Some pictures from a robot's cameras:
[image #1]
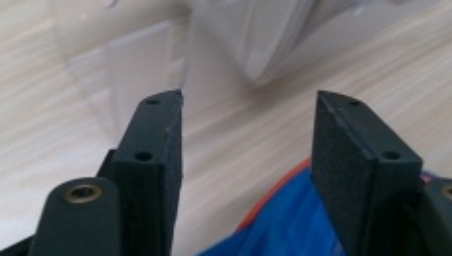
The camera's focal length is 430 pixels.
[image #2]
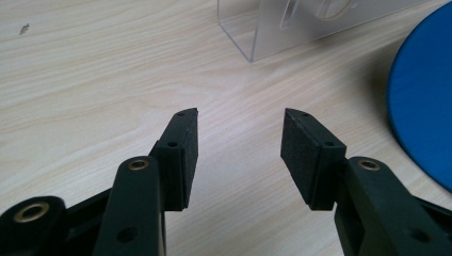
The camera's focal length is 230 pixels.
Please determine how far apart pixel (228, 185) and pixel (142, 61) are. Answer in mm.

131mm

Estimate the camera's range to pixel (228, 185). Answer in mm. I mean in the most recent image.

147mm

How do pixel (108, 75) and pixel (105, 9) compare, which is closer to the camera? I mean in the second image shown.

pixel (108, 75)

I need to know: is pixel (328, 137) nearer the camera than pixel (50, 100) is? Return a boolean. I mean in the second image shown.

true

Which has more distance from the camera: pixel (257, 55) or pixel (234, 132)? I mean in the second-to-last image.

pixel (234, 132)

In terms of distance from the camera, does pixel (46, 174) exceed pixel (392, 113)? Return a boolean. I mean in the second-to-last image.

false

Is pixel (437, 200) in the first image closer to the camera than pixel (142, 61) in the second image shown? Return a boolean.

true

